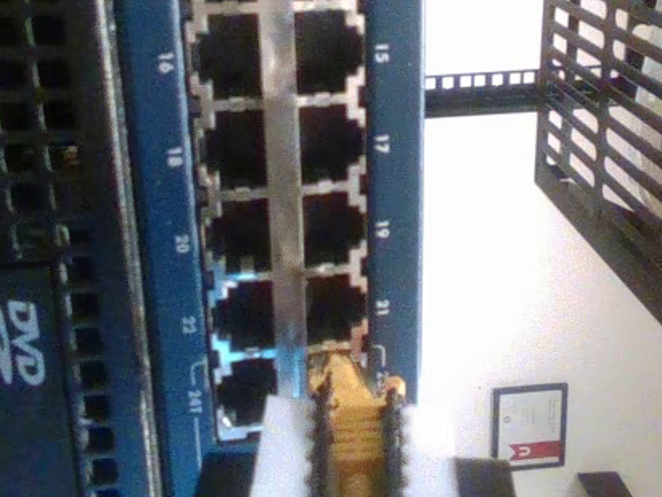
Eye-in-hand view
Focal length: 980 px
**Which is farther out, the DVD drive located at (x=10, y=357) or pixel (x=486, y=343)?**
pixel (x=486, y=343)

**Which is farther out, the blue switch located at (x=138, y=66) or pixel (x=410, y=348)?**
pixel (x=410, y=348)

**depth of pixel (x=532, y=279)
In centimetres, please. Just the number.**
454

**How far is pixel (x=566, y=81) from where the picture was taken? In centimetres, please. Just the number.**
55

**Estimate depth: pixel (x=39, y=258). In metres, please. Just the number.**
0.14

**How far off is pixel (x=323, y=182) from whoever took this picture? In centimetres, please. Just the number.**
15

